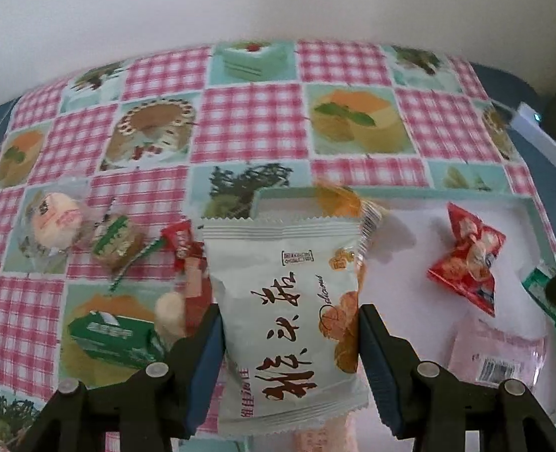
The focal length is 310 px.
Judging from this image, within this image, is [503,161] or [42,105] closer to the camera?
[503,161]

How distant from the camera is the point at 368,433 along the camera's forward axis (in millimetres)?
179

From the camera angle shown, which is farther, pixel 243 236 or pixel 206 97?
pixel 206 97

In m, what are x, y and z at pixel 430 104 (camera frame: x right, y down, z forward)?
(0.197, -0.159, 0.342)

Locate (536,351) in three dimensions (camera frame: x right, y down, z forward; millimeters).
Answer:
(207, 100, 166)

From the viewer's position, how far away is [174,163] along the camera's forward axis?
30.2cm

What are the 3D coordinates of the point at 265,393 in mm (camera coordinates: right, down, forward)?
(-5, 60, 98)

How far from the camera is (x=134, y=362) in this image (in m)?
0.190

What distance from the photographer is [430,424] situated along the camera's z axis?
0.050m

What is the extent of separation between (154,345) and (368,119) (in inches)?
12.25

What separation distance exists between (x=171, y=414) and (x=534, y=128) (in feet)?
1.626

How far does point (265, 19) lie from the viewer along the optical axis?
0.377 metres

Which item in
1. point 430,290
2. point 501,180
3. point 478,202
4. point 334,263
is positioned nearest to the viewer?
point 334,263

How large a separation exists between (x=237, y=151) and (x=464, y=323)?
0.862ft

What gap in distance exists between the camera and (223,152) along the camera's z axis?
0.306 meters

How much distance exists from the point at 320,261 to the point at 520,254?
0.263 metres

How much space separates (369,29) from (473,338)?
43.3 centimetres

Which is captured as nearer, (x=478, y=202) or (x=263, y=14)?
(x=478, y=202)

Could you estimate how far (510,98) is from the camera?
1.198 feet

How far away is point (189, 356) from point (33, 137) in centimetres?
47.0

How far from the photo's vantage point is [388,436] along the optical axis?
0.177m

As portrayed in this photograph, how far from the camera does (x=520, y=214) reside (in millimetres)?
254

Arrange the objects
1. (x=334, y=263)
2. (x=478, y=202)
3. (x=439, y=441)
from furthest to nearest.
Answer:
1. (x=478, y=202)
2. (x=334, y=263)
3. (x=439, y=441)
